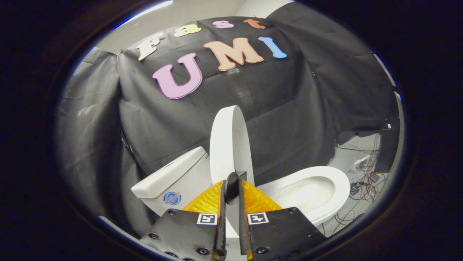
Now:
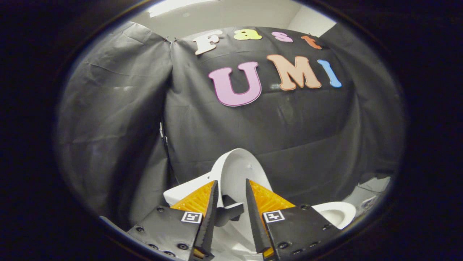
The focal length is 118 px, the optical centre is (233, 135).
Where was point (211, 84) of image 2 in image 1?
[156, 84]
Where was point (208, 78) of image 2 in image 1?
[152, 79]
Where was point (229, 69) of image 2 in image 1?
[170, 65]
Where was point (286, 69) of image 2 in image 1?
[223, 51]
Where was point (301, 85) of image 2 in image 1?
[241, 63]
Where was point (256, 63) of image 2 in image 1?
[194, 54]
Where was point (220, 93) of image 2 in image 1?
[165, 89]
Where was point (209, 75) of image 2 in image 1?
[153, 76]
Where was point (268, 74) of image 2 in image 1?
[207, 60]
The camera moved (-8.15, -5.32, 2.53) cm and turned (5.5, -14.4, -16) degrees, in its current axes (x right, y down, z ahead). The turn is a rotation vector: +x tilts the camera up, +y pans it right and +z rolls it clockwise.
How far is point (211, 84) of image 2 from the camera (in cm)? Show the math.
Match in image 1: (156, 84)
Lens distortion: too large to triangulate
Estimated depth ≈ 65.0 cm
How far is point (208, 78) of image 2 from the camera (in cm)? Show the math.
Match in image 1: (152, 79)
Lens distortion: too large to triangulate
Estimated depth ≈ 65.0 cm
